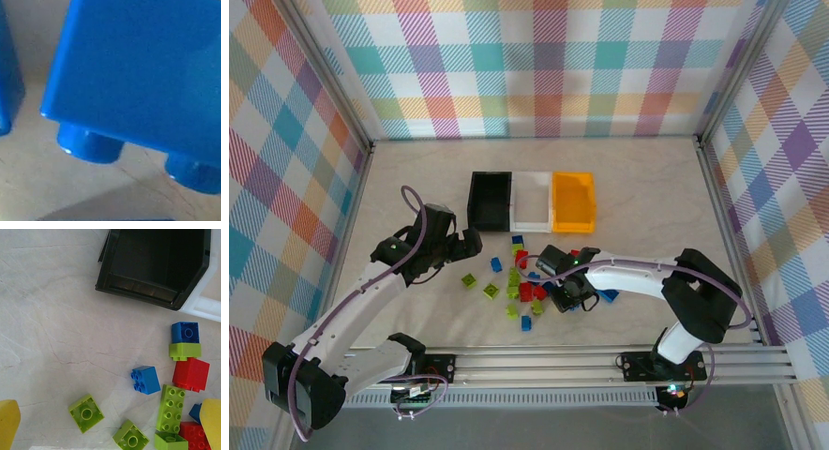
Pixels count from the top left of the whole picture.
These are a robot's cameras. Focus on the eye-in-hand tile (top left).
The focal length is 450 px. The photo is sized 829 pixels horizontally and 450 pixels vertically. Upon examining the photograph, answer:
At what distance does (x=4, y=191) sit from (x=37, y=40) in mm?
32

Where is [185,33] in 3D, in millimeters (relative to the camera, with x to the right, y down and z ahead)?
(8, -9, 51)

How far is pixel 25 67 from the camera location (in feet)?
0.269

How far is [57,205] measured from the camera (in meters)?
0.091

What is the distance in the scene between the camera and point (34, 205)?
0.091m

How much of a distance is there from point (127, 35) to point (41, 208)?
0.053 meters

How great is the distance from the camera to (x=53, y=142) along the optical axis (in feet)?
0.285

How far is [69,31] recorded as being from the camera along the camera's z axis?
50mm

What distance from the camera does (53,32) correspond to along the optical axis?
8.0 centimetres

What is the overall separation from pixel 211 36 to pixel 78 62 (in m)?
0.015

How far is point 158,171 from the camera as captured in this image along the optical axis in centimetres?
9.0

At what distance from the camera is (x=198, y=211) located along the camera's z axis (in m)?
0.093

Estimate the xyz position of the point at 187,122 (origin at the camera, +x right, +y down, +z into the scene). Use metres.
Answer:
(0.009, 0.002, 0.055)

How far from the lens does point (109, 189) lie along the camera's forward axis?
91 millimetres

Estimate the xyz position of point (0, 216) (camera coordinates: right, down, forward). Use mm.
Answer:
(-23, 22, 92)
